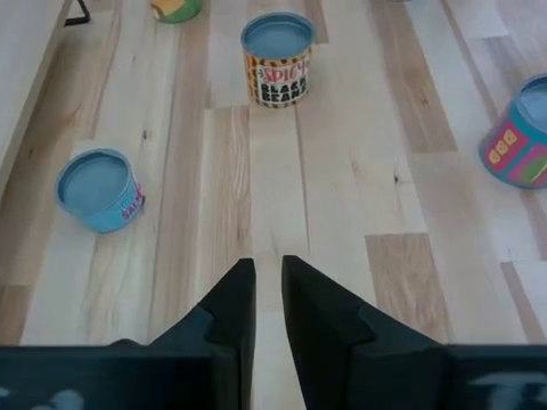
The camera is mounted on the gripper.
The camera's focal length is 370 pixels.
Side offset from my fingertips to the small salmon can at column 100, row 195?
[1] left: 0.12 meters
[2] right: 0.12 meters

[1] left: 0.12 meters

tcp to the small salmon can at column 100, row 195 along the approach axis, how far
[1] 0.07 meters
[2] 0.04 meters
[3] 0.12 meters
[4] 0.19 meters

[4] 0.19 meters

